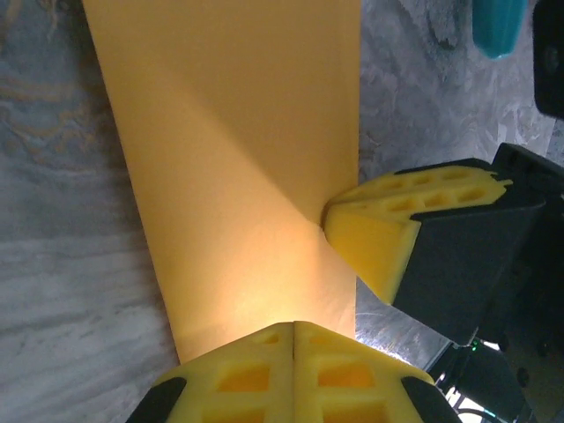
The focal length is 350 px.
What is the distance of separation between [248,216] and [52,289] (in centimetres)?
5.7

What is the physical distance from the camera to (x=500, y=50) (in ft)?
0.587

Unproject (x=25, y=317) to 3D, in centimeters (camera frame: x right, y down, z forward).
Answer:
(-5.8, 2.3, 7.6)

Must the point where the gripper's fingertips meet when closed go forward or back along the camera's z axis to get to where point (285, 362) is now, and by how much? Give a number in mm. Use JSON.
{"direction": "back", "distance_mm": 25}

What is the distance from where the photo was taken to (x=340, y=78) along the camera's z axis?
127mm

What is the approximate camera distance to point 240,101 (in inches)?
3.92

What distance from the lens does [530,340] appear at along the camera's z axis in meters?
0.120

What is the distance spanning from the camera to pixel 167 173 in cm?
8.9

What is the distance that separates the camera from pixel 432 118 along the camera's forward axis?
0.625ft

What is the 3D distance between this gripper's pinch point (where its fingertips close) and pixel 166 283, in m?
0.039

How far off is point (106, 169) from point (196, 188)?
0.024m

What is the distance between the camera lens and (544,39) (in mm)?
119

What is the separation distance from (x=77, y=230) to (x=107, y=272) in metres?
0.014

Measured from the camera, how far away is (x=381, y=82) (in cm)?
14.7

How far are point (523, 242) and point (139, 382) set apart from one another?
129mm

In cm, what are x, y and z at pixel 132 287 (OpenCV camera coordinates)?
(-4.1, 2.0, 9.2)

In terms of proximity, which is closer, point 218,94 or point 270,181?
point 218,94

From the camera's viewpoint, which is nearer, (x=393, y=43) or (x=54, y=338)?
(x=54, y=338)

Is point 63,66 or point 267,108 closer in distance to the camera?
point 63,66

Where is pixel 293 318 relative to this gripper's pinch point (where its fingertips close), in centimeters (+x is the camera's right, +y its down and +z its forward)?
(0.1, 1.0, 5.2)

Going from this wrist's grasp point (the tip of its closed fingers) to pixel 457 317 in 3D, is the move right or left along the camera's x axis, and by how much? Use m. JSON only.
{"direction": "right", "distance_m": 0.060}

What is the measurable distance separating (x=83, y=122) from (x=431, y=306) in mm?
120

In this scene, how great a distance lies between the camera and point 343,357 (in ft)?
0.230

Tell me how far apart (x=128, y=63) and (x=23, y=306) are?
58 mm

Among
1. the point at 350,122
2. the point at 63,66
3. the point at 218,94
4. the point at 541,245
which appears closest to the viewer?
the point at 63,66

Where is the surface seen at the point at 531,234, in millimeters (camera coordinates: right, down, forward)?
(81, 8, 113)

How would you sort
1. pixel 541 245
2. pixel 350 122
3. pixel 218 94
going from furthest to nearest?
pixel 350 122
pixel 541 245
pixel 218 94
